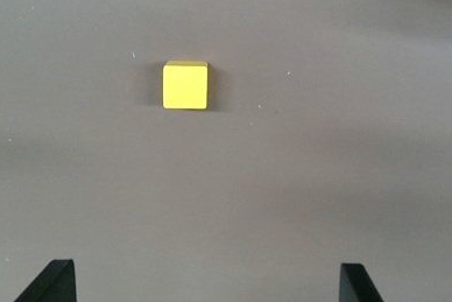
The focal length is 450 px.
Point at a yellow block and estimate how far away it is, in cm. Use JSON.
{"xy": [185, 76], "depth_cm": 50.8}
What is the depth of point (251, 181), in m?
0.59
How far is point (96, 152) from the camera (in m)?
0.58
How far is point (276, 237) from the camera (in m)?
0.61
